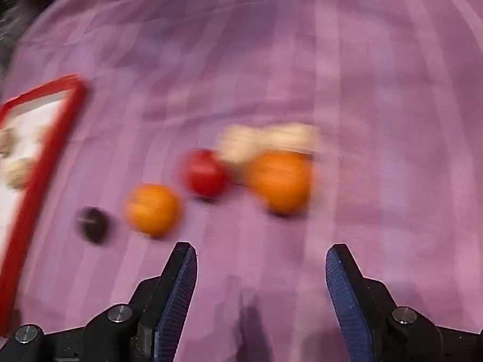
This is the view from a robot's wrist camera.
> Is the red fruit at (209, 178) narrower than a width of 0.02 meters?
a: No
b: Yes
a
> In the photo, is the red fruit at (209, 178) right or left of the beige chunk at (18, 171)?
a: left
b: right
b
